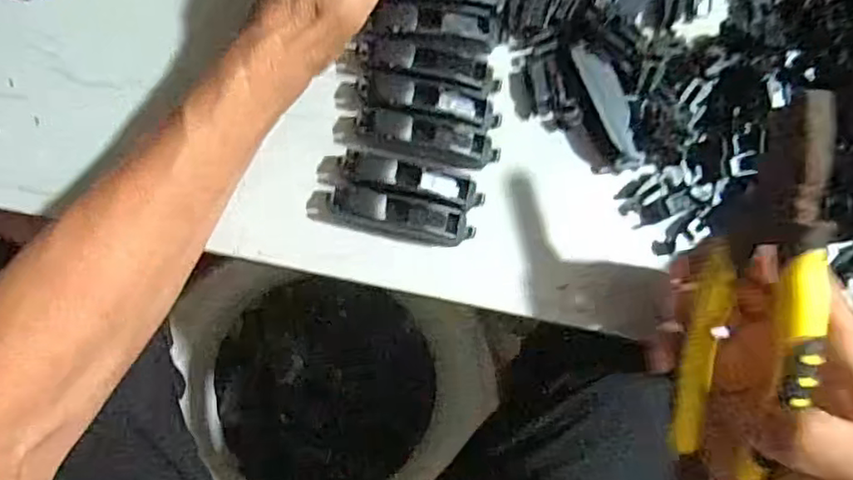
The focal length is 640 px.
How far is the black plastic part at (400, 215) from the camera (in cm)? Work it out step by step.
Edges: (310, 199), (473, 235)
Actual size ~ 8.5 cm
Size in the image = sqrt((473 - 310)**2 + (235 - 199)**2) = 167 px
Distance = focal length * actual size / size in the image = 640 * 8.5 / 167 = 32.6 cm
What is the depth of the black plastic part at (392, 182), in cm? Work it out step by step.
Edges: (319, 165), (483, 196)
Actual size ~ 8.5 cm
Size in the image = sqrt((483 - 319)**2 + (196 - 165)**2) = 167 px
Distance = focal length * actual size / size in the image = 640 * 8.5 / 167 = 32.6 cm
